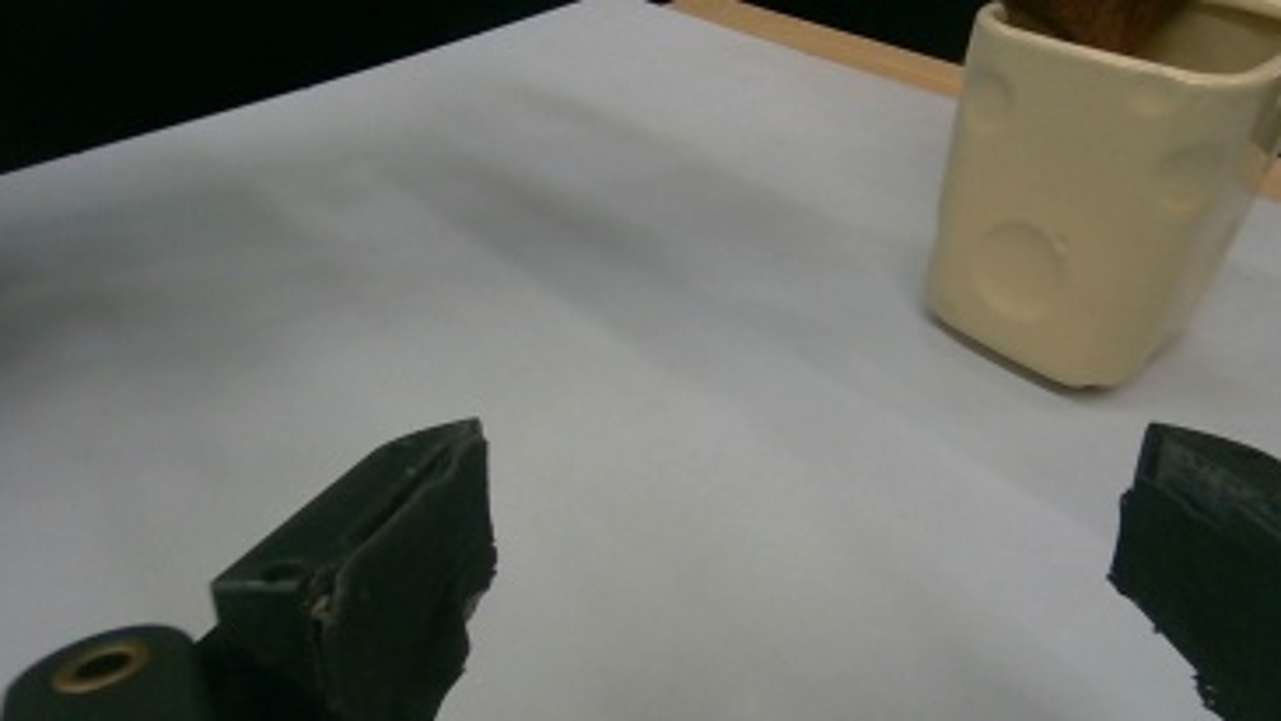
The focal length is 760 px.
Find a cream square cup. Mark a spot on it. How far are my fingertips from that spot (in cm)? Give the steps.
Where the fingertips would meet: pixel (786, 463), depth ≈ 11.2 cm
Cream square cup: pixel (1111, 148), depth ≈ 20.3 cm
Forward = object depth − fingertip depth = 20.3 − 11.2 = 9.1 cm
Right of the fingertips ≈ 9.4 cm
Down from the fingertips ≈ -7.9 cm
Total distance = √(forward² + right² + down²) = √(9.1² + 9.4² + (-7.9)²) = 15.3 cm
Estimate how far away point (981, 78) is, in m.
0.222
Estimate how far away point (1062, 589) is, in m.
0.210
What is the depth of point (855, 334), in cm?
28.9
